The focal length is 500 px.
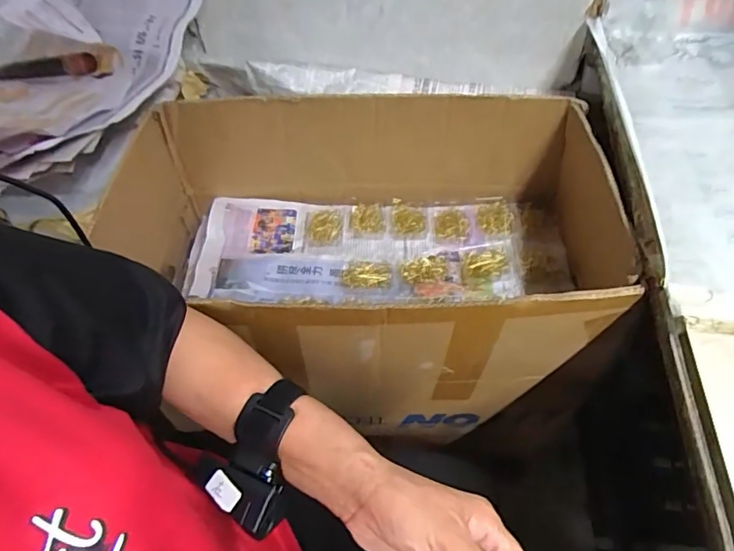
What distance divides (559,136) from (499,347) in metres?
0.358

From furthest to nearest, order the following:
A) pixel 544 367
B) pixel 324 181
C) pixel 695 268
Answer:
1. pixel 324 181
2. pixel 544 367
3. pixel 695 268

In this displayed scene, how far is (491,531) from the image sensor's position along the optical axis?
31.9 cm

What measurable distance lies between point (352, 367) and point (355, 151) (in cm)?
34.9

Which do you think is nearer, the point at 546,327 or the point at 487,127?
the point at 546,327

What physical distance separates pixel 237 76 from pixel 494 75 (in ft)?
1.340

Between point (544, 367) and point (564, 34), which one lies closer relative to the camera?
point (544, 367)

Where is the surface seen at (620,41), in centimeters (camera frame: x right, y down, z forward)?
(35.7, -32.9, 70.4)

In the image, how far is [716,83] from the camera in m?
0.625

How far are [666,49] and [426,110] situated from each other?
32.6 centimetres

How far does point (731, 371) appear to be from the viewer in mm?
401

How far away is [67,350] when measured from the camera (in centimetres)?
28.0

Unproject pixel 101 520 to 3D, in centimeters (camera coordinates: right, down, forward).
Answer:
(-12.7, 11.7, 24.0)

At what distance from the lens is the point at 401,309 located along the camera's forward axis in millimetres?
473

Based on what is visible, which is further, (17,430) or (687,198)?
(687,198)

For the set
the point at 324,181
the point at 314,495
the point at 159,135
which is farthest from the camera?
the point at 324,181

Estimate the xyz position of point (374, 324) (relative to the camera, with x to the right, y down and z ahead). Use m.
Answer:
(0.007, 0.048, 0.491)

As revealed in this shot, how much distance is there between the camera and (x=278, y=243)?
77.2 centimetres

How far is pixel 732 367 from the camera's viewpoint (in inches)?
15.85

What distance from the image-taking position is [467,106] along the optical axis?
686 millimetres

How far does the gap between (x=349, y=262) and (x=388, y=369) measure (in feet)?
0.736

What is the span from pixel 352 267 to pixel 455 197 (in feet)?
0.709

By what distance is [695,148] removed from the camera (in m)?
0.558
